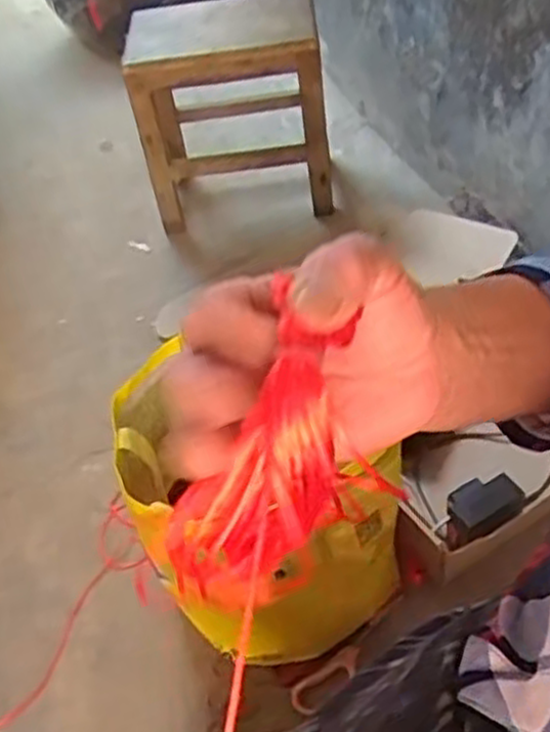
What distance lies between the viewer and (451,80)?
3.586 ft

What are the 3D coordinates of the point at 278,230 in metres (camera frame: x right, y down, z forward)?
(0.005, -0.211, 1.234)

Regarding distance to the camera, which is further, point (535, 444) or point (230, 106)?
point (230, 106)

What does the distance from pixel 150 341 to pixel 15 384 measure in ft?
0.640

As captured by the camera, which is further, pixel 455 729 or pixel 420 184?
pixel 420 184

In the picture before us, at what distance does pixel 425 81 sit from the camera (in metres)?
1.142

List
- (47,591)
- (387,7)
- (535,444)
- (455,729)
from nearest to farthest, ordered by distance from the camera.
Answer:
(455,729) → (535,444) → (47,591) → (387,7)

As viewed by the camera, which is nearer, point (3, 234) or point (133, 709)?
point (133, 709)

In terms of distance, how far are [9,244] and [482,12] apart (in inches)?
31.04

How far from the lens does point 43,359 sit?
1.127 meters

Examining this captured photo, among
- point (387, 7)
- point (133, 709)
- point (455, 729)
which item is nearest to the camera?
point (455, 729)

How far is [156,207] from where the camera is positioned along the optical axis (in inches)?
49.50

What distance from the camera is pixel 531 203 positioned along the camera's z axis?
1006mm

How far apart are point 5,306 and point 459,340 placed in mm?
967

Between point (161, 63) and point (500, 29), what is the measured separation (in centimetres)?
44.1

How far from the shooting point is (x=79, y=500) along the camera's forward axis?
94.8cm

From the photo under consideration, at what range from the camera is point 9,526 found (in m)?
0.924

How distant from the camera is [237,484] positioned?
0.276 meters

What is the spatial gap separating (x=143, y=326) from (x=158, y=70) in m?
0.354

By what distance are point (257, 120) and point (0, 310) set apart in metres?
0.519

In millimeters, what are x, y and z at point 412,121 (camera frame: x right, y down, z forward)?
(211, -377, 1215)

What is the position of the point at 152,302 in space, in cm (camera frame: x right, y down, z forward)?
(-18.4, -9.5, 118.1)

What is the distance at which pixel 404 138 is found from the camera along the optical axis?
49.76 inches
